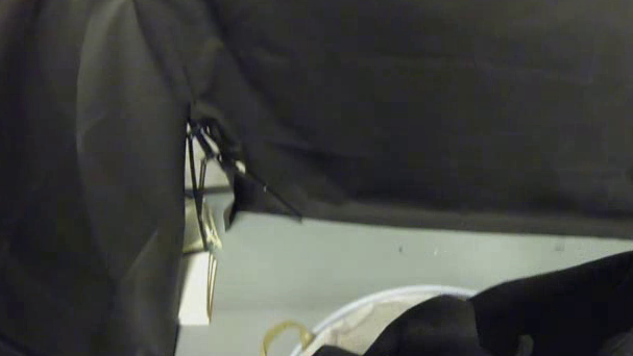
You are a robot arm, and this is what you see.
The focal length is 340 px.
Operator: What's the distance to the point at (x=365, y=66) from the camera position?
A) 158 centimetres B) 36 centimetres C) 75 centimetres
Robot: C
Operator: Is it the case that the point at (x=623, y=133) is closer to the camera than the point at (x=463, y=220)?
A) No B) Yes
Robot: B
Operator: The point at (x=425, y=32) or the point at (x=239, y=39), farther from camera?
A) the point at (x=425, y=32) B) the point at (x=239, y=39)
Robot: B
